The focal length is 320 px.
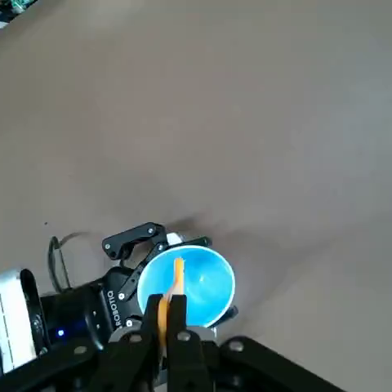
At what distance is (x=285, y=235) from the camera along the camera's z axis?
1.059 feet

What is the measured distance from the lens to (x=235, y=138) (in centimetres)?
34.6

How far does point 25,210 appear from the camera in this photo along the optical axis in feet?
1.345

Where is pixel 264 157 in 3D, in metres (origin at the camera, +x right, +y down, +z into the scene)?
(0.072, -0.040, 0.336)

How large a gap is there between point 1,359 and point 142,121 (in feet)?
0.889

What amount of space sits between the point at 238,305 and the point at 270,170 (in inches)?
5.71

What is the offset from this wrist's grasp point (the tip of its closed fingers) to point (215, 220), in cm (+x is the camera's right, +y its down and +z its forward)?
(3.3, -2.9, 18.8)

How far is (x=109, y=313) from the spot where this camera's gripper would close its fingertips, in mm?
164

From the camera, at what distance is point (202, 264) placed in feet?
0.986

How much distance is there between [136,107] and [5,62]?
0.750ft

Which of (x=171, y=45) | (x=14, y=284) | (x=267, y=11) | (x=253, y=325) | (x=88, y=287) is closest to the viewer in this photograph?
(x=14, y=284)

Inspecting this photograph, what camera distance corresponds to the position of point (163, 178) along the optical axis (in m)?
0.363

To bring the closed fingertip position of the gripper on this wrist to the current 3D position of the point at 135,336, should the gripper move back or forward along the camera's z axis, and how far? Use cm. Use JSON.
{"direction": "back", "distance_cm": 4.6}

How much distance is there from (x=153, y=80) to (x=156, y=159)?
9.7 centimetres

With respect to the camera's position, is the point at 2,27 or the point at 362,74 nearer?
the point at 362,74

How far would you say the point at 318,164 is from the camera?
1.053 ft

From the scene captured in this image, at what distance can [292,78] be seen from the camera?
336mm

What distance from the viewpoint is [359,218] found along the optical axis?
1.006ft

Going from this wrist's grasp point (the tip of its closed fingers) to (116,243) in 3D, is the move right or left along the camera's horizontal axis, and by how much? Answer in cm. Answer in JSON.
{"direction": "left", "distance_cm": 6.4}

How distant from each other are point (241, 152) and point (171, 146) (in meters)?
0.081

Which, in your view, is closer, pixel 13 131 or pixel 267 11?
pixel 267 11

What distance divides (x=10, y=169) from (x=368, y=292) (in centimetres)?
45.2

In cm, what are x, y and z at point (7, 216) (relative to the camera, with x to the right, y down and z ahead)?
(-25.5, 2.7, 41.7)

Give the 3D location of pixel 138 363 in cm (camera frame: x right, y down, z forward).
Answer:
(-1.7, 5.1, 9.4)

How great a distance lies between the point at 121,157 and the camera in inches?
14.96

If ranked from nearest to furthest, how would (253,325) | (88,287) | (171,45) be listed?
(88,287), (253,325), (171,45)
